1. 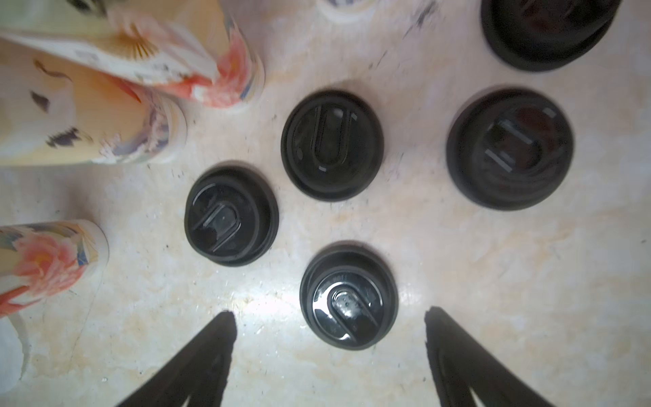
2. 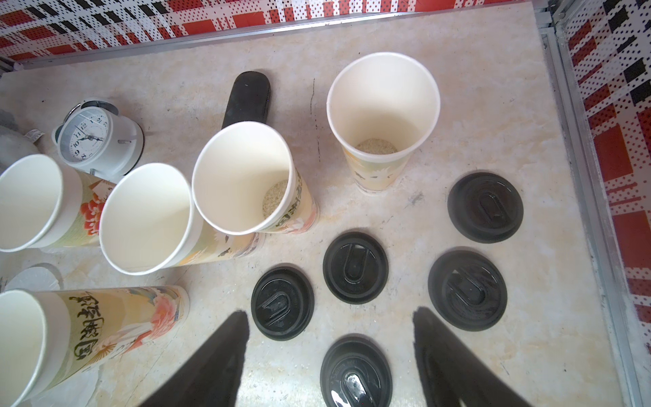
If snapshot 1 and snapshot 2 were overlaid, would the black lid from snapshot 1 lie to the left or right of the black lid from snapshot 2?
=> left
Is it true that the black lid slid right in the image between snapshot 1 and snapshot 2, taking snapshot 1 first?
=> yes
